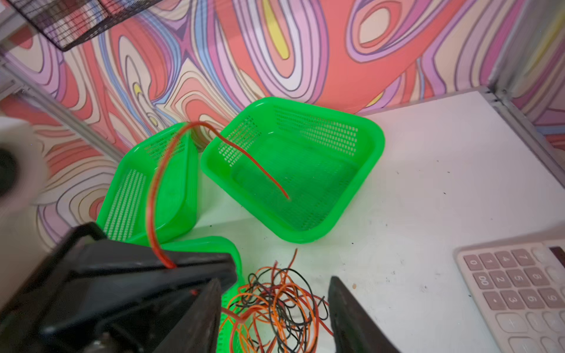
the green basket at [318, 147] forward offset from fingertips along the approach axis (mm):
412
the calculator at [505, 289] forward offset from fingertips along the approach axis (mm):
98
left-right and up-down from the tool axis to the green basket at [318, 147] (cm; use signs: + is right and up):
(13, -8)
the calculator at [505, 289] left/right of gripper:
right
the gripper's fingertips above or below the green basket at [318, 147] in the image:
below
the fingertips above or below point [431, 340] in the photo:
above
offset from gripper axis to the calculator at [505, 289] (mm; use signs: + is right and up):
(299, -146)
